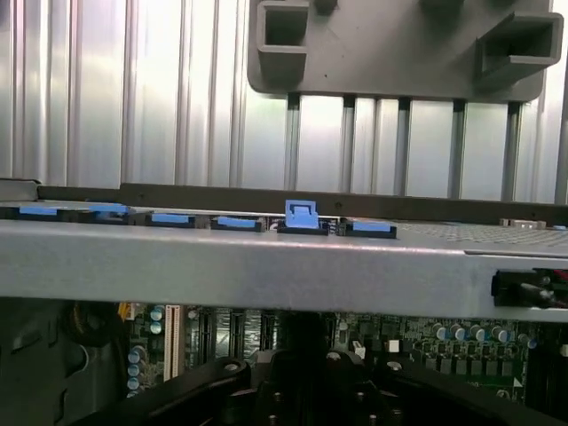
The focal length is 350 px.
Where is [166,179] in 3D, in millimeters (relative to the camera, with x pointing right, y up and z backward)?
(-83, 27, -249)

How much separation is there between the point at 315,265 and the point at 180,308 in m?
0.17

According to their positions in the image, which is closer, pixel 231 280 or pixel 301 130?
pixel 231 280

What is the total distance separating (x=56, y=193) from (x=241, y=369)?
218 millimetres

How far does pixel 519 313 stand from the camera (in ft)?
0.28

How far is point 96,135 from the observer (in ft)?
0.81

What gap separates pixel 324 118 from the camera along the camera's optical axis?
249mm

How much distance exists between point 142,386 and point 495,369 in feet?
0.79

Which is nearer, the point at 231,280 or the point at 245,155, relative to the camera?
the point at 231,280

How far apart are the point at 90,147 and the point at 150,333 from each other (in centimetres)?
13.7

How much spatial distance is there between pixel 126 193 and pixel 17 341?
0.370 feet

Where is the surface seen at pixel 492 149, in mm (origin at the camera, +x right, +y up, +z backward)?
(151, 49, -250)

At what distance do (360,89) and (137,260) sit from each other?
0.21 meters

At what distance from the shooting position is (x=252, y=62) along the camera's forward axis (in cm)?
24.1

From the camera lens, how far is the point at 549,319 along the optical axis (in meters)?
0.09

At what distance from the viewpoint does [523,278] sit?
84 millimetres

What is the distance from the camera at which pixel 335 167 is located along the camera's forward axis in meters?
0.25

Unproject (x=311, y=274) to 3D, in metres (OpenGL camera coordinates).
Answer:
(0.007, -0.014, -0.084)

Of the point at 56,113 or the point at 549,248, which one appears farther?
the point at 56,113

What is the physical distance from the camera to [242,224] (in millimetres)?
105

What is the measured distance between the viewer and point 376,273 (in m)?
0.08
